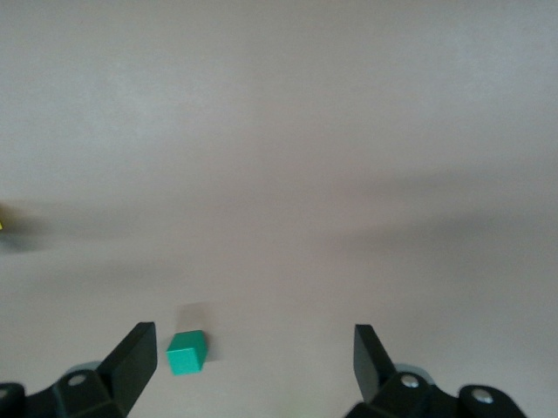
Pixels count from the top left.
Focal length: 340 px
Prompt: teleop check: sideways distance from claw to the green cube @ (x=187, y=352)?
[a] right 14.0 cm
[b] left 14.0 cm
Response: b

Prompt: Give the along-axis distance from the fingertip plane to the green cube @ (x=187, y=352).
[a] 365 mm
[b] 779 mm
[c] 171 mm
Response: a

